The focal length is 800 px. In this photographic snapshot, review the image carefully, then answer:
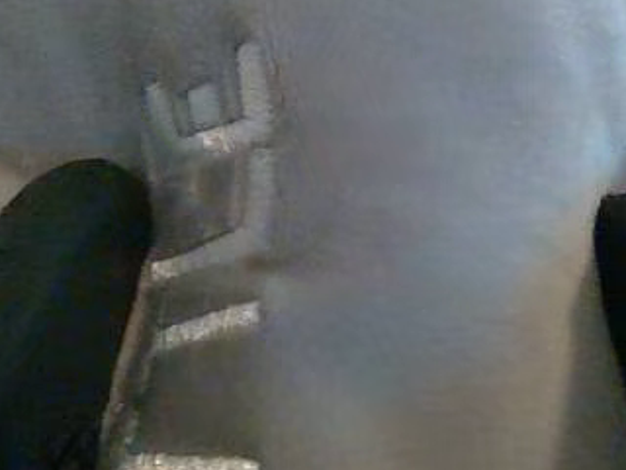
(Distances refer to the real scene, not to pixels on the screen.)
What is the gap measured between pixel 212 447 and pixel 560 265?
43mm

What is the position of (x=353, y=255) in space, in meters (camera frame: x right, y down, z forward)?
(0.004, 0.002, 0.090)

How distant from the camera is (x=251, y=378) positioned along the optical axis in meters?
0.088

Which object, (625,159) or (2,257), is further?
(625,159)

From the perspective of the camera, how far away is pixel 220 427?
0.087 metres

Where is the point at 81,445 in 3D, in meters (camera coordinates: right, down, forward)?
(-0.023, 0.021, 0.082)

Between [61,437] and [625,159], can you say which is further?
[625,159]

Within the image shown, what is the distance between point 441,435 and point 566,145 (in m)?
0.038

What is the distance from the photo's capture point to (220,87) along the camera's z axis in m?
0.097

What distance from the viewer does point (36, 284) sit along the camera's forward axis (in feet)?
0.235

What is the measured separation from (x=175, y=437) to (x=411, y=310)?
0.095ft

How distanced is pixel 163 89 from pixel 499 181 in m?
0.043

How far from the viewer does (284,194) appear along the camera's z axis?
0.308 ft

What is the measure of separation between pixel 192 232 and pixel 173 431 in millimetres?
23

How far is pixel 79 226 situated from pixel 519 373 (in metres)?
0.049

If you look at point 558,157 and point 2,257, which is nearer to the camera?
point 2,257

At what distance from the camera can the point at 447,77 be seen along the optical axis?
0.310ft

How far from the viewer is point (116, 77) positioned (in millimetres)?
103

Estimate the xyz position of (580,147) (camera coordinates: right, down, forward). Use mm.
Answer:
(33, -11, 98)

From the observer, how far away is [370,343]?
87 millimetres

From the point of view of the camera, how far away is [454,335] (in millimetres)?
87
